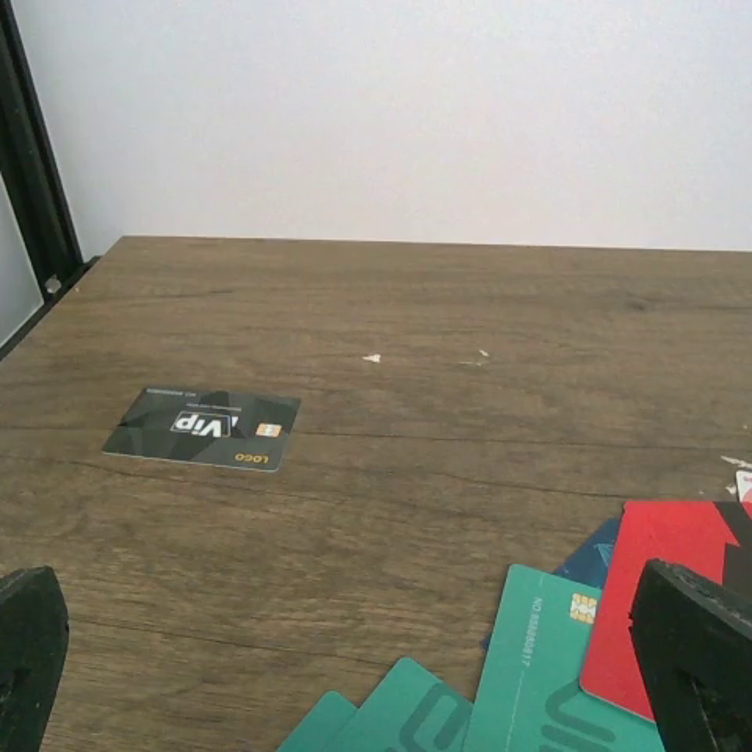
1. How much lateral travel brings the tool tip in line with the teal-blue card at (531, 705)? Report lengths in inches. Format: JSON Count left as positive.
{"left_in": -2.2}
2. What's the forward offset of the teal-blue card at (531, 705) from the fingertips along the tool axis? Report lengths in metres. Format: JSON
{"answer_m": 0.056}
